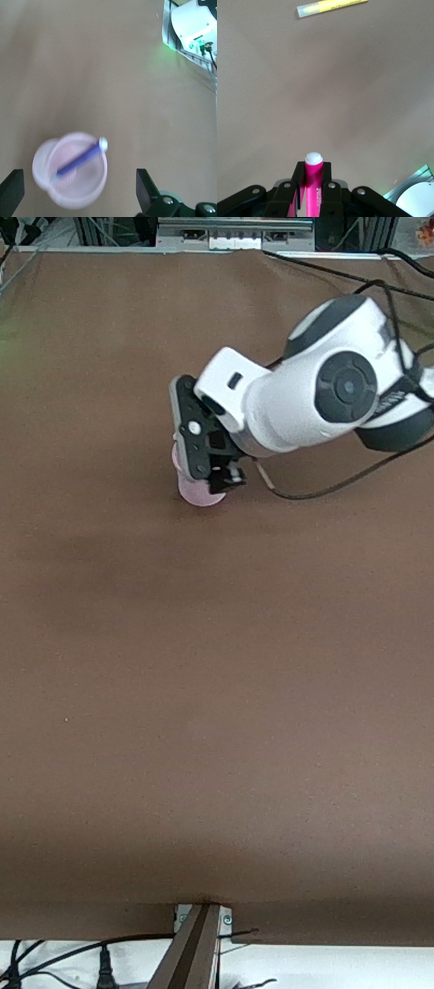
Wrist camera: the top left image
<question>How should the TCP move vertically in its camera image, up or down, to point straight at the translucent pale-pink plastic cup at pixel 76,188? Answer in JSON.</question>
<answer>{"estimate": "down"}</answer>
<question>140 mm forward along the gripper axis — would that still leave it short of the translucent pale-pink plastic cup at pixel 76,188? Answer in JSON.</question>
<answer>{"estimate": false}</answer>
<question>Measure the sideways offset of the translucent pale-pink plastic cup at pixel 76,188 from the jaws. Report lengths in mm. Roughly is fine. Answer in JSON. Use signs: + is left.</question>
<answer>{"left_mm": 11}</answer>
